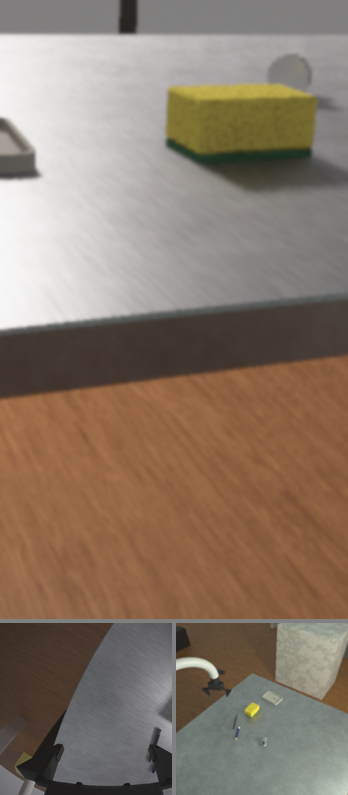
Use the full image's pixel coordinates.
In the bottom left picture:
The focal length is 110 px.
Depth estimate for point column 25, row 656, please. I need it in centimetres. Answer in a sentence.

Relative to the camera, point column 25, row 656 sits at a depth of 109.7 centimetres.

Point column 156, row 721 — depth (centimetres)? Answer in a sentence.

The estimated depth of point column 156, row 721 from the camera is 20.4 centimetres.

distance camera the pen at column 156, row 741
I need it in centimetres. Answer in a sentence.

The camera depth at the pen at column 156, row 741 is 22.0 centimetres.

Can you tell if point column 110, row 694 is more than 30 centimetres away from the camera? Return a boolean.

False

i need the depth for point column 118, row 696
I need it in centimetres. Answer in a sentence.

Along the camera's viewing axis, point column 118, row 696 is 20.1 centimetres out.

Which one's nearer, point column 158, row 716 or point column 26, row 677? Answer in a sentence.

The nearer to the camera, of point column 158, row 716 and point column 26, row 677, is point column 158, row 716.

What's the camera depth reading for point column 27, row 653 (centimetres)? Answer in a sentence.

Measured from the camera, point column 27, row 653 is 107.5 centimetres away.

